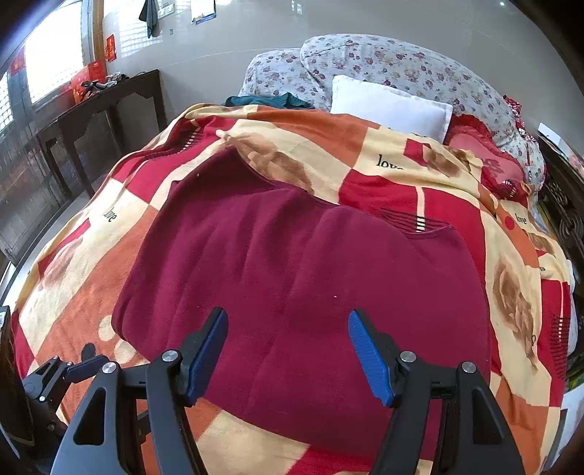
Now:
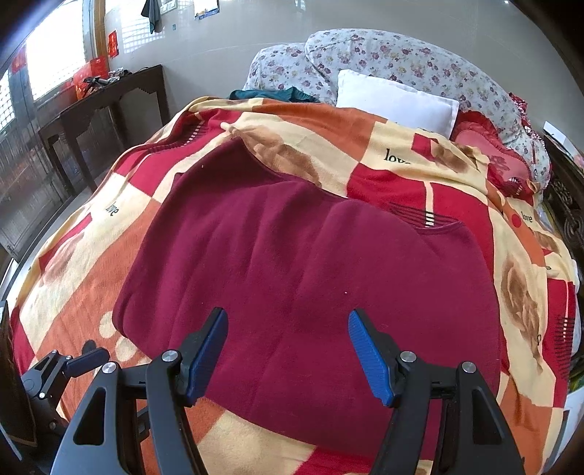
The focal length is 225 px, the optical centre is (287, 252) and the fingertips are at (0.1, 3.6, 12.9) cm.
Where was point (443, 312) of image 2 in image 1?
[433, 315]
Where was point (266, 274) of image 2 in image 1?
[260, 277]
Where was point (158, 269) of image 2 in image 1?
[156, 273]
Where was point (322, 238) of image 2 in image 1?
[314, 242]
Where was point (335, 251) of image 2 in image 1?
[327, 255]
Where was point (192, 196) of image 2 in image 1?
[189, 202]
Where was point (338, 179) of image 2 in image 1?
[330, 186]
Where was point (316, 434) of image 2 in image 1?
[312, 433]
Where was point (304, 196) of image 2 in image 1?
[297, 202]
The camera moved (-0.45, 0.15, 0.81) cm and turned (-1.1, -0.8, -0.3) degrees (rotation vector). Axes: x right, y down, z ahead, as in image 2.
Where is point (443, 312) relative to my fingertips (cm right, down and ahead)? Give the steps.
Same point in image 1: (433, 315)
Lens distortion: too large to triangulate
Depth by eye ~ 16.0 cm
Right of the camera ~ 13.9 cm
Down from the camera ~ 5.4 cm
Offset = (right, down, depth) - fingertips = (13.9, 5.4, 16.0) - (0.1, 3.6, 12.9) = (13.8, 1.8, 3.1) cm
Between the fingers? no
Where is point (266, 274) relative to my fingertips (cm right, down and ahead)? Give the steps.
Same point in image 1: (260, 277)
Lens distortion: small
Corrected for the turn = (260, 277) rotated by (1.1, 0.8, 0.3) degrees = (263, 272)
Disparity in x = 263 - 266 = -3 px, too small to triangulate
Depth by eye ~ 19.4 cm
Right of the camera = (x - centre x) * depth / focal length = (266 - 287) * 19.4 / 225 = -1.8 cm
Down from the camera = (y - centre y) * depth / focal length = (274 - 252) * 19.4 / 225 = 1.9 cm
Offset = (right, down, depth) - fingertips = (-1.8, 1.9, 19.4) - (0.1, 3.6, 12.9) = (-1.9, -1.7, 6.5) cm
Between the fingers? no
